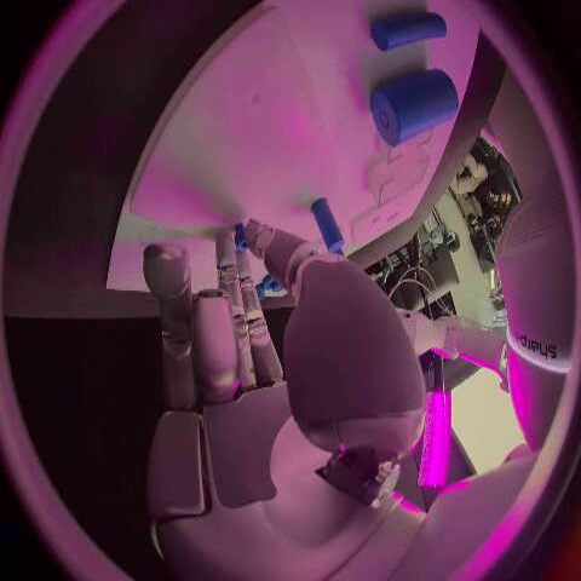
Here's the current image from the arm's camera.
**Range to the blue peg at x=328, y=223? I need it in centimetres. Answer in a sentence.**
The z-distance from the camera to the blue peg at x=328, y=223 is 13.1 cm.

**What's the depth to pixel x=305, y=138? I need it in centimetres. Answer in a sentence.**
The distance from the camera to pixel x=305, y=138 comes out to 9.1 cm.

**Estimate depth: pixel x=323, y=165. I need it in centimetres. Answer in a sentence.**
The distance from the camera to pixel x=323, y=165 comes out to 11.6 cm.

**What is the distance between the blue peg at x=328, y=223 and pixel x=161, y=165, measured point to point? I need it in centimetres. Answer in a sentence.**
As the crow flies, the blue peg at x=328, y=223 to pixel x=161, y=165 is 12.5 cm.

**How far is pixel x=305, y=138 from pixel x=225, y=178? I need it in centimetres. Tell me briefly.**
Pixel x=305, y=138 and pixel x=225, y=178 are 5.8 cm apart.

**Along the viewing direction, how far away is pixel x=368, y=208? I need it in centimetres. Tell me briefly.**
The depth of pixel x=368, y=208 is 20.5 cm.

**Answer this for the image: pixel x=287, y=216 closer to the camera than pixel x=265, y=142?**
Nope

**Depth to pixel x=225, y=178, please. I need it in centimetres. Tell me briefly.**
From the lens, pixel x=225, y=178 is about 9.5 cm away.

